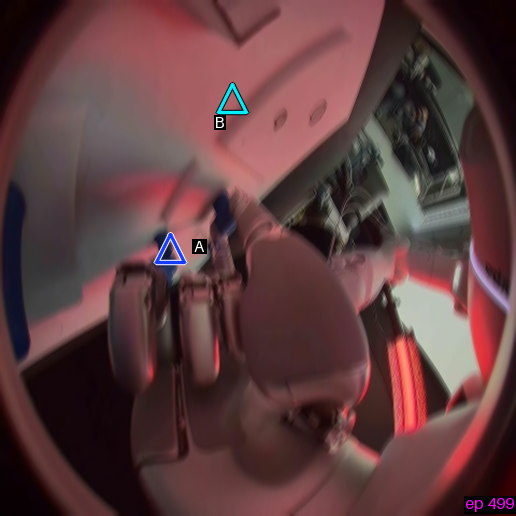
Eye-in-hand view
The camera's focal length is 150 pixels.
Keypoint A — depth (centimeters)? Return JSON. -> {"answer_cm": 11.7}
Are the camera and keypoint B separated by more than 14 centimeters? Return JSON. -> {"answer": false}
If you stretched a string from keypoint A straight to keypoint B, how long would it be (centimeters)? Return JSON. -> {"answer_cm": 10.6}
